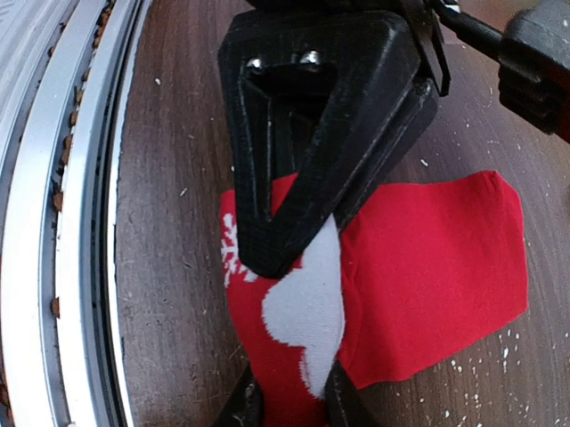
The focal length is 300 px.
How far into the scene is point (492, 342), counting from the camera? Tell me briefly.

Point (492, 342) sits about 13 cm away.

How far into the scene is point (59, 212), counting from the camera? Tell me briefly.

Point (59, 212) sits about 10 cm away.

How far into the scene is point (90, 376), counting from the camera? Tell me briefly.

Point (90, 376) sits about 8 cm away.

